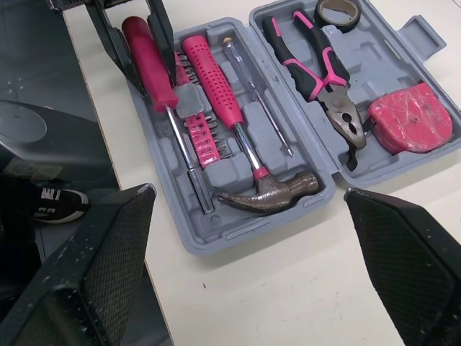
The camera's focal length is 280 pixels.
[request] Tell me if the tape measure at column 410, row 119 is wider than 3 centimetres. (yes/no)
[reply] yes
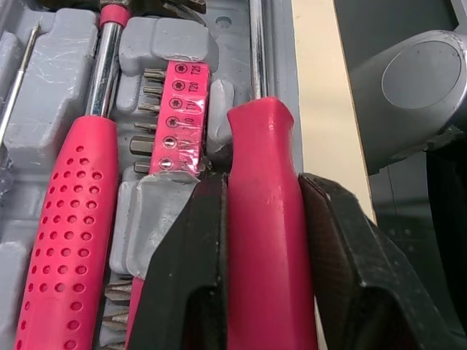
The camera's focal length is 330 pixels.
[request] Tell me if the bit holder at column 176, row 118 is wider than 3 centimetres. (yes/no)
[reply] no
